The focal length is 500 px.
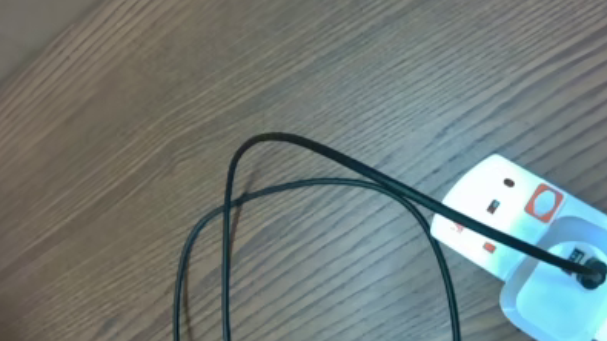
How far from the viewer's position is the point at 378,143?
0.354 meters

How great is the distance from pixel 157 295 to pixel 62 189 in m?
0.135

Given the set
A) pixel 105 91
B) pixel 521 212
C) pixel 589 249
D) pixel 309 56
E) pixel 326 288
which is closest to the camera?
pixel 589 249

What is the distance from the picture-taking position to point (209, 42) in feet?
1.345

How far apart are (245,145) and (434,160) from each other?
14.3 cm

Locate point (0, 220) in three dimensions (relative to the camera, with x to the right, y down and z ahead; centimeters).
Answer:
(-28.3, 4.7, 46.4)

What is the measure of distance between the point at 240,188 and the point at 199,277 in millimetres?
78

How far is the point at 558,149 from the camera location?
31.5cm

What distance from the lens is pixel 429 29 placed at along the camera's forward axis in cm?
35.2

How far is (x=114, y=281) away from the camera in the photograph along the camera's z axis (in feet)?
1.362

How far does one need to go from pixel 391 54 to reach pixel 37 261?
1.160 ft

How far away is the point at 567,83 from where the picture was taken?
1.044ft

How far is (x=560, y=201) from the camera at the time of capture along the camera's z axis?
29.1 centimetres

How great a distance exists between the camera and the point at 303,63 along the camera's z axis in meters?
0.381

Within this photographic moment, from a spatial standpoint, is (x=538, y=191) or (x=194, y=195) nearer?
(x=538, y=191)

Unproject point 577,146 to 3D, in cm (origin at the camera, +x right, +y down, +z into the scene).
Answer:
(17.2, -1.5, 31.2)

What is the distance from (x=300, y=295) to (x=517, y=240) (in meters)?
0.159

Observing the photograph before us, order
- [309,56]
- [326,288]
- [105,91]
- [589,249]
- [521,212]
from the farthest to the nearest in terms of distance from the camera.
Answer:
[105,91]
[309,56]
[326,288]
[521,212]
[589,249]

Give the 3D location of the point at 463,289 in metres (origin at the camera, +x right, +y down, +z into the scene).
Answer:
(0.106, 0.079, 0.323)

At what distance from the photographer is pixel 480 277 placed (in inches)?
12.64

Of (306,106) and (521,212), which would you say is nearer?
(521,212)

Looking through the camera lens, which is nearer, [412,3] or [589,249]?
[589,249]

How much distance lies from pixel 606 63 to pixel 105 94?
0.384 metres
